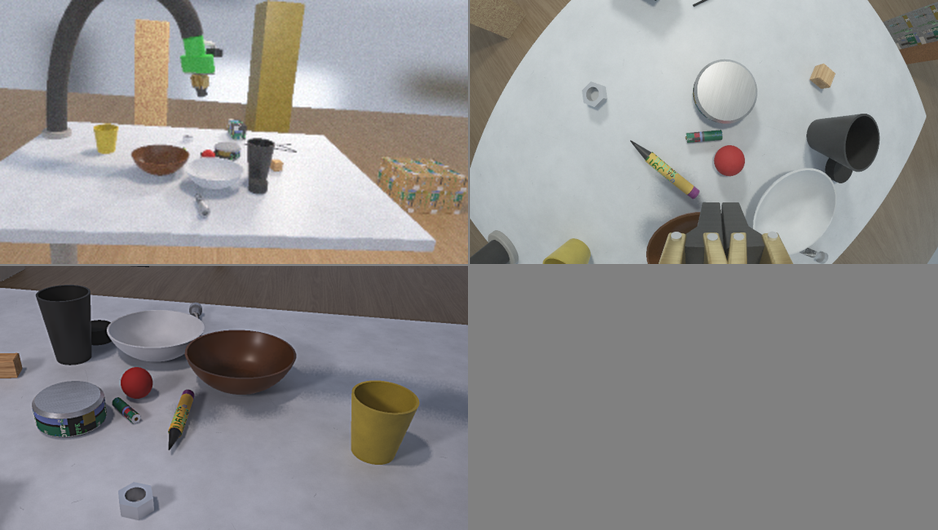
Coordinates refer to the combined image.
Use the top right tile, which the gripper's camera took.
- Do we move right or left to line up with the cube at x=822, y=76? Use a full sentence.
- Horizontally, the cube at x=822, y=76 is offset from the gripper to the right.
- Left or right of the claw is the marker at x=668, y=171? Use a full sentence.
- To reach the marker at x=668, y=171, the hand has to go left.
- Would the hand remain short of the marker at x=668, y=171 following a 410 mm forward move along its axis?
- no
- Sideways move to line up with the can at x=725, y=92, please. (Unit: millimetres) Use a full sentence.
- The side-to-side move that centers the gripper on the can at x=725, y=92 is 17 mm to the right.
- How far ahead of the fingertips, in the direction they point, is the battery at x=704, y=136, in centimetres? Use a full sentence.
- For the fingertips to be even with the battery at x=704, y=136, the arm must advance 18.2 cm.
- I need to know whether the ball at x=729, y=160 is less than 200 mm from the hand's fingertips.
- yes
